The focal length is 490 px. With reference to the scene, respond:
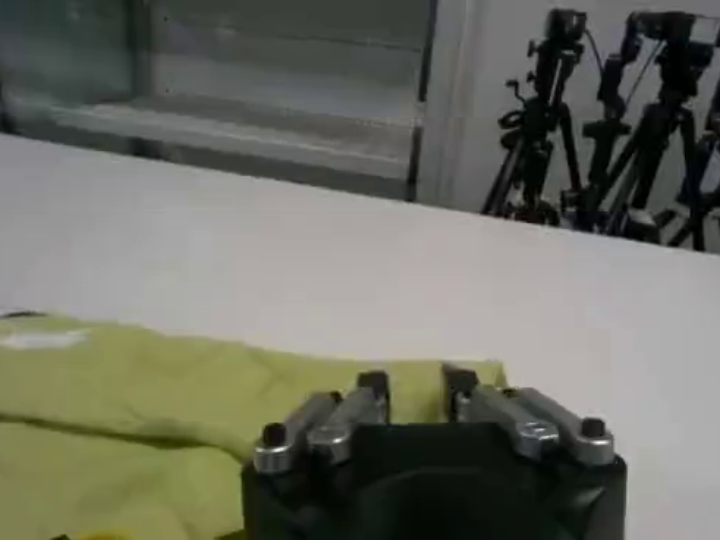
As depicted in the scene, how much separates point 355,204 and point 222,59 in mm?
1071

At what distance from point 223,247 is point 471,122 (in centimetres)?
114.6

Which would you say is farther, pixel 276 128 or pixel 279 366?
pixel 276 128

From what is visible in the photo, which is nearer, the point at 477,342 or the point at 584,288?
the point at 477,342

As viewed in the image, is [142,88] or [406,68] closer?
[406,68]

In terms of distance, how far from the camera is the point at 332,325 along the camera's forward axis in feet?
1.17

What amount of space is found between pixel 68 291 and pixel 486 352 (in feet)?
1.01

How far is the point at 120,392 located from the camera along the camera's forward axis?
27.9cm

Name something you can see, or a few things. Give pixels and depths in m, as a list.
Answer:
- shirt (109, 427): 0.255 m

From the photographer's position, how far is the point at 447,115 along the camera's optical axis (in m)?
1.32

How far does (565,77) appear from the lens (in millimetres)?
899

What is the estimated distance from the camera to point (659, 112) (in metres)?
1.00

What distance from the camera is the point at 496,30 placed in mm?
1344

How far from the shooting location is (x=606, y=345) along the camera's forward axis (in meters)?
0.35

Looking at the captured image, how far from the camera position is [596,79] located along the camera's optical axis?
1.32 m

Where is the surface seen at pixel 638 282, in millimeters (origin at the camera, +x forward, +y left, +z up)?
(457, -277, -12)

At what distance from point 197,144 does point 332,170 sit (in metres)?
0.40

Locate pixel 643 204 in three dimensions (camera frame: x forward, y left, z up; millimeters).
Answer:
(1096, -673, 156)
